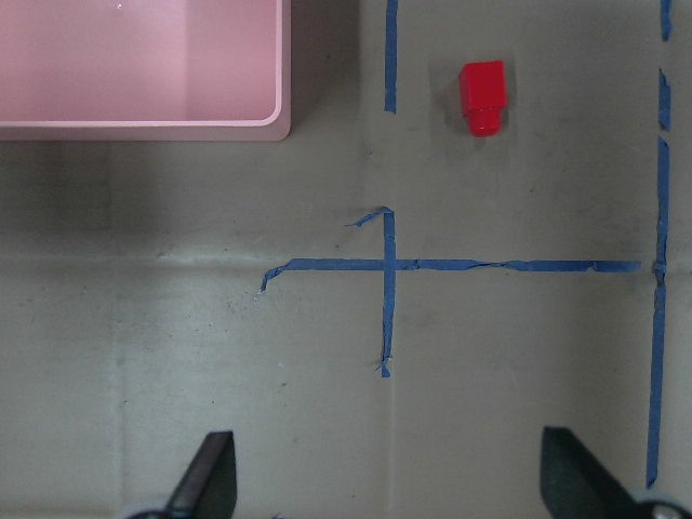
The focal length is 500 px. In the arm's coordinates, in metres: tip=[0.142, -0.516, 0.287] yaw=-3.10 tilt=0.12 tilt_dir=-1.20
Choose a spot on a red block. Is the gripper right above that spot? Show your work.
Red block: pixel (481, 80)
Where the gripper would land: (376, 330)
Offset right in the picture ~ 0.090 m
Offset up in the picture ~ 0.207 m
Picture right, in the arm's axes = (cos(yaw), sin(yaw)) = (cos(-3.10), sin(-3.10)) = (-0.999, -0.042)
Picture up, in the arm's axes = (-sin(yaw), cos(yaw)) = (0.042, -0.999)
Move = offset right * picture right + offset up * picture up = 0.090 * (-0.999, -0.042) + 0.207 * (0.042, -0.999) = (-0.081, -0.211) m
Goal = tip + move = (0.142, -0.516) + (-0.081, -0.211) = (0.061, -0.727) m
Length of the move = sqrt((-0.081)**2 + (-0.211)**2) = 0.226 m
Lined up (within 0.02 m)? 0.226 >= 0.02, so no
